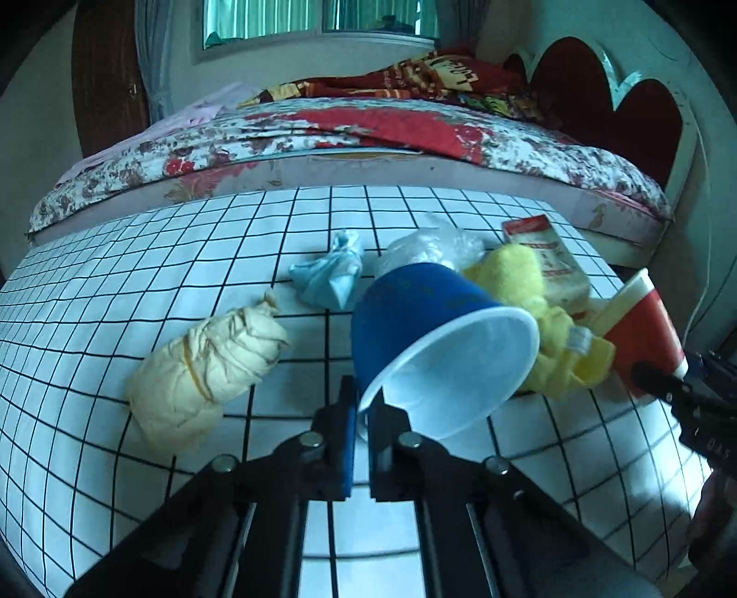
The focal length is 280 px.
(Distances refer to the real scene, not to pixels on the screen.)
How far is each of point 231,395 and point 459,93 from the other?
1.356 m

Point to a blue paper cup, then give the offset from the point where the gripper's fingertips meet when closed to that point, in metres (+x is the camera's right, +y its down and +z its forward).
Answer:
(415, 304), offset (0.020, -0.038, -0.030)

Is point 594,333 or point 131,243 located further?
point 131,243

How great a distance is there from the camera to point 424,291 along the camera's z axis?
0.343 ft

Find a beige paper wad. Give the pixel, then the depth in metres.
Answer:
(207, 364), 0.128 metres

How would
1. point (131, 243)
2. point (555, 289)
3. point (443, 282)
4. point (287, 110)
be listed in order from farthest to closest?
point (287, 110), point (131, 243), point (555, 289), point (443, 282)

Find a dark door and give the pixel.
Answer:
[106, 78]

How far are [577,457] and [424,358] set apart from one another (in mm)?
122

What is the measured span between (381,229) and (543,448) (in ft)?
0.793

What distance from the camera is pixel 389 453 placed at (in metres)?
0.074

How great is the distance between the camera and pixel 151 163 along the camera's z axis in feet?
1.116

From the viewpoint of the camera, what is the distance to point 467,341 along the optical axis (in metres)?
0.137

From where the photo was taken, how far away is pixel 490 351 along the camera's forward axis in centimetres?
12.6

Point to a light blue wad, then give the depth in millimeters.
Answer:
(332, 276), 177 millimeters

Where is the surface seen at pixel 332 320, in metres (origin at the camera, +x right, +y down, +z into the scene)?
(-0.020, 0.005, 0.195)

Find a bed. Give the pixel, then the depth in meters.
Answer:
(369, 134), 0.366 meters

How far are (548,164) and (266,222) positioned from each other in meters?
0.507

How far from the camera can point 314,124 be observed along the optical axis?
0.366 metres

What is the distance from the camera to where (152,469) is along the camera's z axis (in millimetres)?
111

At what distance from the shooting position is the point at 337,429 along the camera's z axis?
3.30 inches

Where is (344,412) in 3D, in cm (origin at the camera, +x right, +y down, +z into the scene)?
(-0.6, 3.4, 9.2)

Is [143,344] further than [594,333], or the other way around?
[143,344]

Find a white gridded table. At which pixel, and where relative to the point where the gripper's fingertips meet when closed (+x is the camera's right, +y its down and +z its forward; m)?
(138, 258), offset (-0.262, -0.100, 0.122)
